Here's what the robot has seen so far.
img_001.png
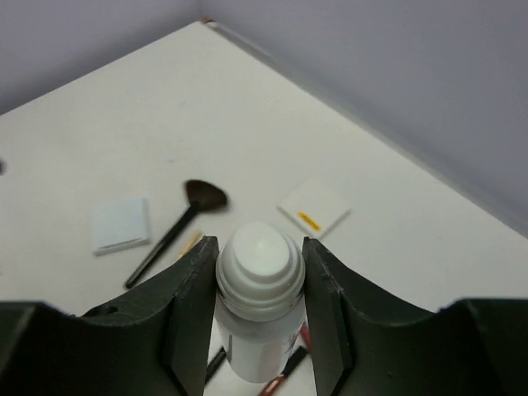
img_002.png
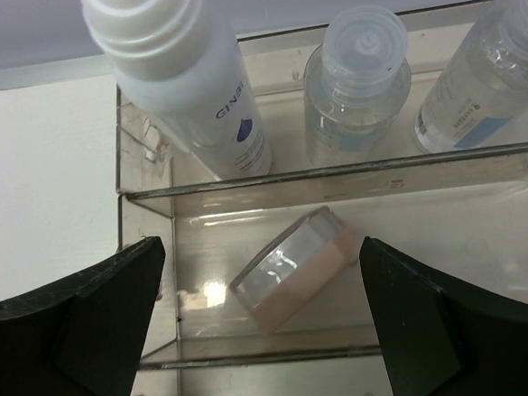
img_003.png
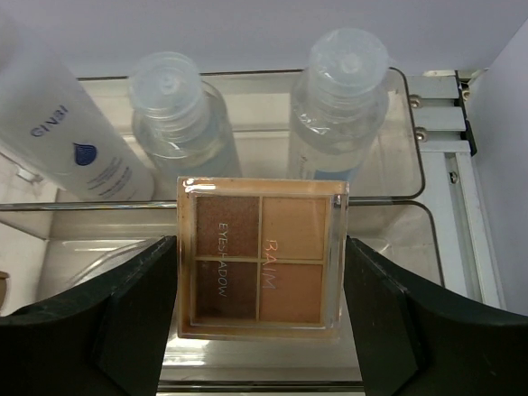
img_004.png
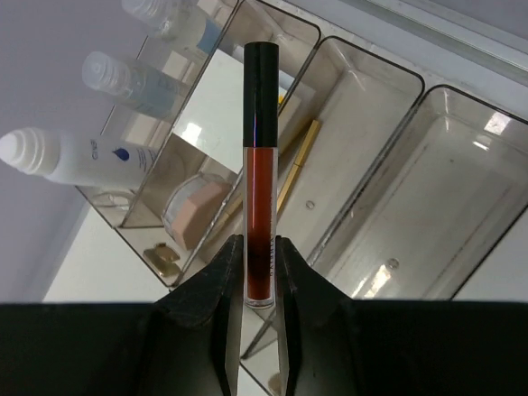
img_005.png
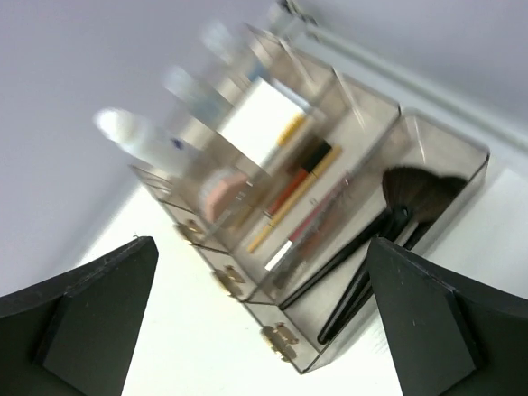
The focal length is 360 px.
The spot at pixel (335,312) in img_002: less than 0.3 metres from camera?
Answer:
Yes
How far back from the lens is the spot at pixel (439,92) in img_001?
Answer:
I'd estimate 0.516 metres.
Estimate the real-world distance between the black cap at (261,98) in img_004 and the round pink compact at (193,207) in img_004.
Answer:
roughly 0.162 metres
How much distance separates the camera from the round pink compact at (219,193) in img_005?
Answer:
It's roughly 0.369 metres from the lens.
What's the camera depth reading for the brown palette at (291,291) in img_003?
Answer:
Around 0.141 metres.
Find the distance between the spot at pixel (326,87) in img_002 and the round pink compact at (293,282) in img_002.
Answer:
Around 0.086 metres, point to point.
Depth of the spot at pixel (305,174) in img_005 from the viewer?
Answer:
It's 0.394 metres away.
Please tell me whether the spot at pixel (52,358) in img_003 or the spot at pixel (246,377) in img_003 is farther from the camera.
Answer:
The spot at pixel (246,377) in img_003 is the farther one.
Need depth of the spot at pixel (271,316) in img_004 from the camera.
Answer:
It's 0.248 metres away.
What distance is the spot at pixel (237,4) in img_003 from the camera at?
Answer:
Estimated at 0.232 metres.
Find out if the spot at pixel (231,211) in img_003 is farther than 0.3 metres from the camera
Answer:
No
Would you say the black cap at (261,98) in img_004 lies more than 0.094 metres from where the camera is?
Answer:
Yes
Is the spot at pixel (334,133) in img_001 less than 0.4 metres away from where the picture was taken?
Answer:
No
